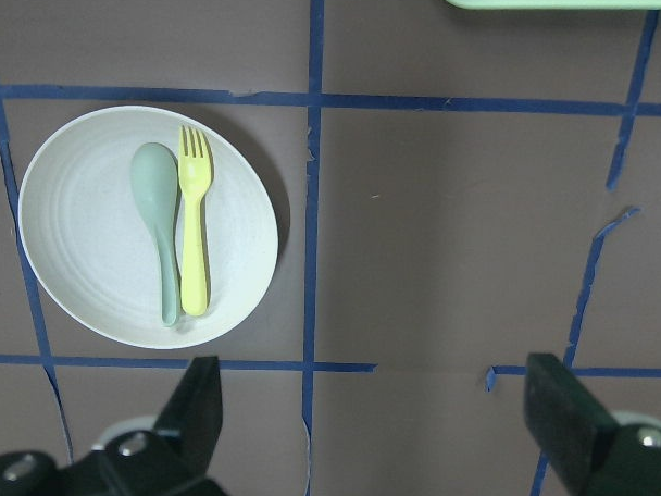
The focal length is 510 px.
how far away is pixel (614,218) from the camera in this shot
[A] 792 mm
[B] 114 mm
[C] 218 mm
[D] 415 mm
D
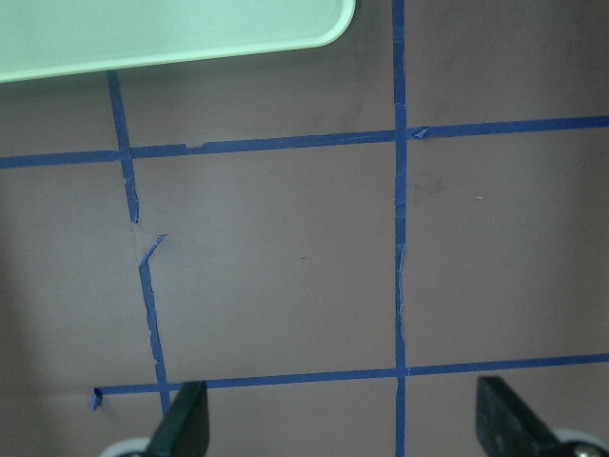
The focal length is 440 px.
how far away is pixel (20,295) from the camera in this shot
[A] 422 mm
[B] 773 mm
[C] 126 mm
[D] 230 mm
A
